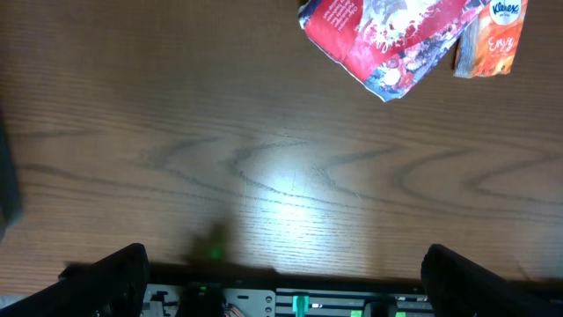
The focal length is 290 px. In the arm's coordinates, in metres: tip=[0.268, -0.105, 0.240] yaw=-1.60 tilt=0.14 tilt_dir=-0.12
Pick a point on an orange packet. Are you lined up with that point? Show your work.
Orange packet: pixel (487, 45)
Spot straight below the gripper: (280, 119)
Gap right in the picture ≈ 0.197 m
Gap up in the picture ≈ 0.083 m
Picture right, in the arm's axes = (cos(yaw), sin(yaw)) = (cos(-1.60), sin(-1.60)) = (-0.029, -1.000)
Picture up, in the arm's axes = (-sin(yaw), cos(yaw)) = (1.000, -0.029)
Move = gap right × picture right + gap up × picture up = 0.197 × (-0.029, -1.000) + 0.083 × (1.000, -0.029) = (0.077, -0.199) m
New position = tip + move = (0.268, -0.105) + (0.077, -0.199) = (0.345, -0.304) m
Distance to move = √(0.077² + (-0.199)²) = 0.213 m
Lined up (within 0.02 m)? 0.213 ≥ 0.02, so no
